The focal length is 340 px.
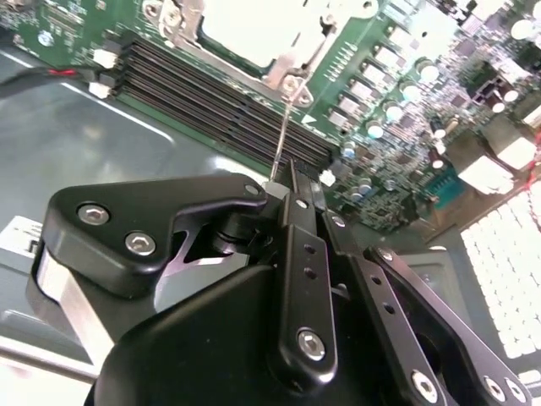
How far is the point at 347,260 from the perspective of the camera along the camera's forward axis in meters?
0.10

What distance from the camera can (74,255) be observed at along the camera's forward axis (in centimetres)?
6.8

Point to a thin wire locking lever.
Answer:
(283,127)

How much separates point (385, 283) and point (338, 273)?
1.4 centimetres

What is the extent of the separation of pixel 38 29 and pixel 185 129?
97mm

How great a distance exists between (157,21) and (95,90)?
0.05 m

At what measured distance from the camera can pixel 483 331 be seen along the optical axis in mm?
157

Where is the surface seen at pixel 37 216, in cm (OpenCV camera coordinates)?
(-10.2, 0.7, 14.5)

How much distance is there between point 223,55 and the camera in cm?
18.0

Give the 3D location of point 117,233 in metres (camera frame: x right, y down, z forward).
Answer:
(-0.033, 0.007, 0.072)

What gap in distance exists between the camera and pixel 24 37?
0.19 m

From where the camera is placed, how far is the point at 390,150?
0.688ft

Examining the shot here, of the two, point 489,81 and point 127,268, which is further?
point 489,81

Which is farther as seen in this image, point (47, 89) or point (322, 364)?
point (47, 89)

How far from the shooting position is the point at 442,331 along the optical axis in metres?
0.09

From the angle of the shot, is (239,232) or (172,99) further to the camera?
(172,99)

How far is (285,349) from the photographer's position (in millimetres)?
60

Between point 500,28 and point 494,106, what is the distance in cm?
3.6
